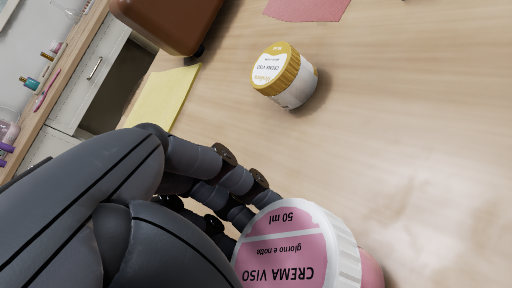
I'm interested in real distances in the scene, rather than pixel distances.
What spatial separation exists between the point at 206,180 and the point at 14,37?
2224 mm

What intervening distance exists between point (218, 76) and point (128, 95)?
6.207 ft

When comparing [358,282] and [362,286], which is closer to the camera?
[358,282]

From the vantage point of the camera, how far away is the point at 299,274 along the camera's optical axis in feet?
0.448

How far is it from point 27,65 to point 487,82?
2229mm

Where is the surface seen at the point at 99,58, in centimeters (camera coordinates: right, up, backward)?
(-69.1, 37.8, -165.3)

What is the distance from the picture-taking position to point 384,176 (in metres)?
0.286

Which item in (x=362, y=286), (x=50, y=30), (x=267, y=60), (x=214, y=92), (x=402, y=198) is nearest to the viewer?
(x=362, y=286)

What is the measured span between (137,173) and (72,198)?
2.2cm

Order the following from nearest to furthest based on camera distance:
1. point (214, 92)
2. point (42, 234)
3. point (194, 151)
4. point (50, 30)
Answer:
point (42, 234) → point (194, 151) → point (214, 92) → point (50, 30)

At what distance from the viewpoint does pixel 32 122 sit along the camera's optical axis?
1611 mm

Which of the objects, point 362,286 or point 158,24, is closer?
point 362,286

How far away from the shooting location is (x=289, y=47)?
36.7cm

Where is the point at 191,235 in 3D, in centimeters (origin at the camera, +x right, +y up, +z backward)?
(-1.4, -2.0, -8.3)

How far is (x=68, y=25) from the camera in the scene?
2.049 metres

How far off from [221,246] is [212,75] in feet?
1.424

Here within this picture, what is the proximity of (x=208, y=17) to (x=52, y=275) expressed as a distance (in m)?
0.600

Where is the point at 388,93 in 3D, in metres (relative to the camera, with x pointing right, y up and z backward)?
(0.113, 0.043, -0.318)

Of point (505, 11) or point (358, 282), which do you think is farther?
point (505, 11)

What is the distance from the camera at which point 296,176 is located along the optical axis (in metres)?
0.353

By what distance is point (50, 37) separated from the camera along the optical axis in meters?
2.013

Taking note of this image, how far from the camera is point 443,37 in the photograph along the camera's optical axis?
0.303 metres

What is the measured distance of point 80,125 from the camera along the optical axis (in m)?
2.172
